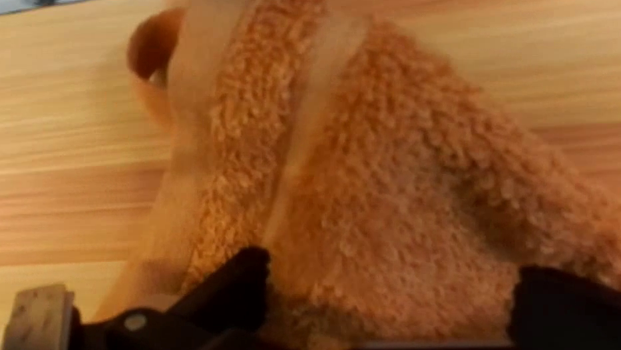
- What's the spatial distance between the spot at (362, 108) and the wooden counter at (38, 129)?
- Looks like 10 centimetres.
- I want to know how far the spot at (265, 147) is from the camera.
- Close to 13 centimetres.
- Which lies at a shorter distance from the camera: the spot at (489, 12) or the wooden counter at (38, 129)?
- The spot at (489, 12) is closer to the camera.
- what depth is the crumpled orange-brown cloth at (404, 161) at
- Around 13 centimetres.
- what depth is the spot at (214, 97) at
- 13 centimetres or so.
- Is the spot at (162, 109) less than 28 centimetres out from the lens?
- yes
